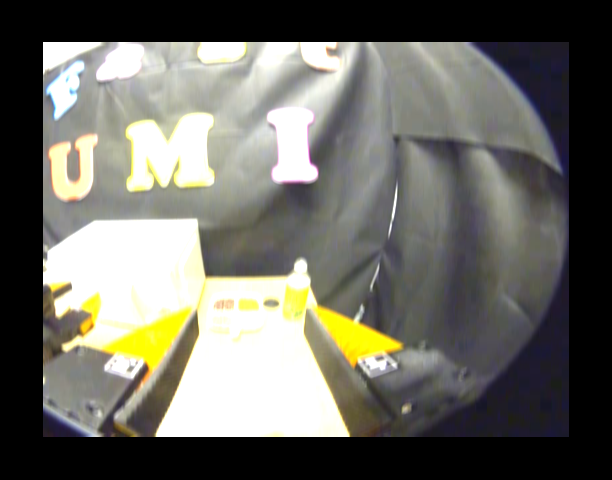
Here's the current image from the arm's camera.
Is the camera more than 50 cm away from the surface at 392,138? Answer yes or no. Yes.
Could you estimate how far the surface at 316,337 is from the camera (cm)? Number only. 12.3
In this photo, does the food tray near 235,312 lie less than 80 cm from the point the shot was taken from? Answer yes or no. Yes.
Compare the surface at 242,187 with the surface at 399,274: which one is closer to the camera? surface at 242,187
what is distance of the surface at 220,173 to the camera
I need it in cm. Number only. 69.9
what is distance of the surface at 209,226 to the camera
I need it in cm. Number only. 76.1
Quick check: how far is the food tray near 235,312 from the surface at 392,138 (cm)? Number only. 95.9
